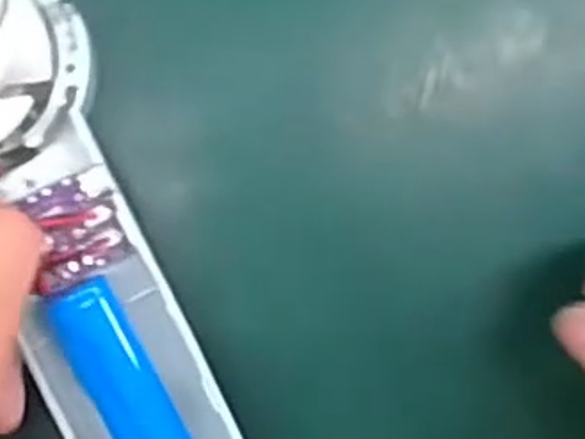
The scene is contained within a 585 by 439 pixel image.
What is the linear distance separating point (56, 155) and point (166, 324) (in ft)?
0.181

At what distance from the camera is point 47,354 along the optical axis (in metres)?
0.275

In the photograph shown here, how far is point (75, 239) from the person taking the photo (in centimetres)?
27.1

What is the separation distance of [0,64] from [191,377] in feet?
0.313

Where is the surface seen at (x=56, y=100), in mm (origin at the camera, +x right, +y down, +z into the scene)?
(-61, -31, 269)

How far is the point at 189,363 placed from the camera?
0.278 metres

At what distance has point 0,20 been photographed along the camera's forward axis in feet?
0.823

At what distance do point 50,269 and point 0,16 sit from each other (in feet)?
0.216

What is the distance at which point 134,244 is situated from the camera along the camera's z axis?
27.2 centimetres

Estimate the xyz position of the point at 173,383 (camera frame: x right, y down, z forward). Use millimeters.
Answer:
(-32, 44, 279)

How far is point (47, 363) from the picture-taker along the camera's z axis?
274 millimetres

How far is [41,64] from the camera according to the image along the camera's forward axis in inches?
10.19

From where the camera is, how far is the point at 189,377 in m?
0.280

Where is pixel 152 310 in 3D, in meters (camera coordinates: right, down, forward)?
(-0.037, 0.024, 0.277)

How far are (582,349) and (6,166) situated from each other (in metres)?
0.155

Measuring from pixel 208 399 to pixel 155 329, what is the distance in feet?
0.076
